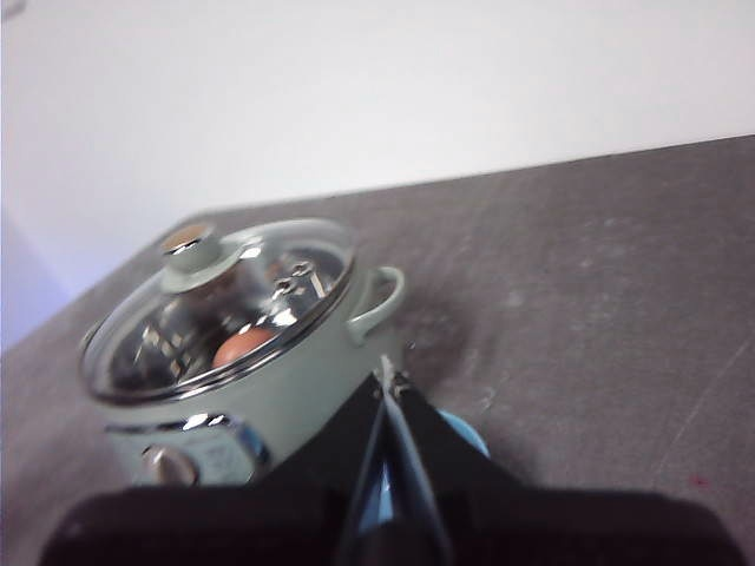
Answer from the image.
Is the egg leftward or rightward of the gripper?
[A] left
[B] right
A
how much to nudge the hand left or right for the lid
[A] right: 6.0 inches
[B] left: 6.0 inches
B
